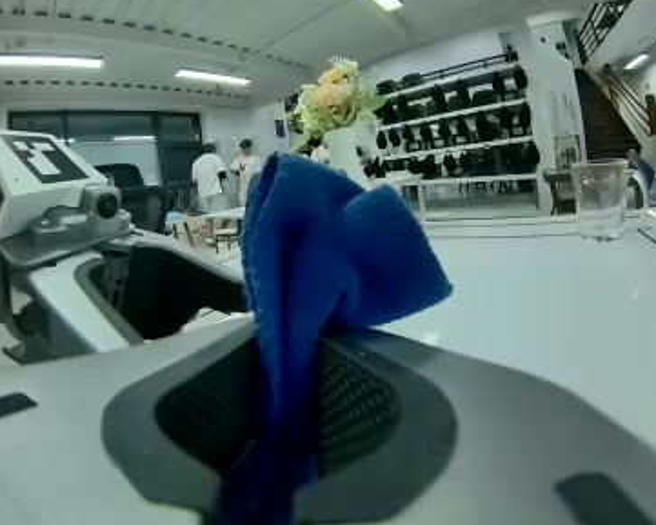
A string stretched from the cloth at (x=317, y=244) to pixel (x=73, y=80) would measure 15.9 ft.
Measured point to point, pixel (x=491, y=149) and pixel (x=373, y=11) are 7.0 ft apart.
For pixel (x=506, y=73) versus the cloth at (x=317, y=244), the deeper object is pixel (x=506, y=73).
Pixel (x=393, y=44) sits 11.0 ft from the camera.
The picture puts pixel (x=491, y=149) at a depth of 9.2 ft.
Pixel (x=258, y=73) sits 11.2 ft from the camera.
